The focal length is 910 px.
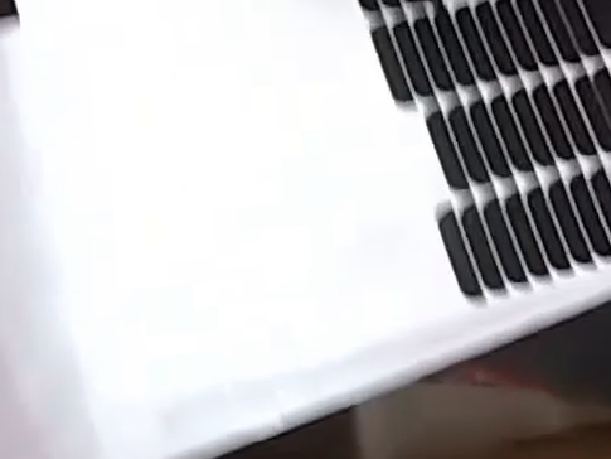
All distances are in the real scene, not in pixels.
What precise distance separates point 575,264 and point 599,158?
0.044 metres

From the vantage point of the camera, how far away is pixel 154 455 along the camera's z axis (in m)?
0.325

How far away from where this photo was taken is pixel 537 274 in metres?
0.338

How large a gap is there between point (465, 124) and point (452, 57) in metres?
0.028

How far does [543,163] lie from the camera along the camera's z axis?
348 mm

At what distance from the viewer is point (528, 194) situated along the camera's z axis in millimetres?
345

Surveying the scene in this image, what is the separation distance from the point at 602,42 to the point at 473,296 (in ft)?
0.394

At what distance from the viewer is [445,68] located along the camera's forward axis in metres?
0.354

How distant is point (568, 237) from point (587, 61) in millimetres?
74

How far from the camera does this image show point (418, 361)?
33.0 cm

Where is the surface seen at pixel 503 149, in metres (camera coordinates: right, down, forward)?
(0.077, -0.031, 0.349)

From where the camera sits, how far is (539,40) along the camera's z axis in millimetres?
362

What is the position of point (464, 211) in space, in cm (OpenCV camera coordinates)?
(6.0, -0.7, 34.2)

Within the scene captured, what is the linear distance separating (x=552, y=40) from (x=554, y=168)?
5.5cm

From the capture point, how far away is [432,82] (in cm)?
35.2

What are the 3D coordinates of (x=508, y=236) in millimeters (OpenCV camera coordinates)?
(76, 2, 341)

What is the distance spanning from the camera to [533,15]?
14.38 inches
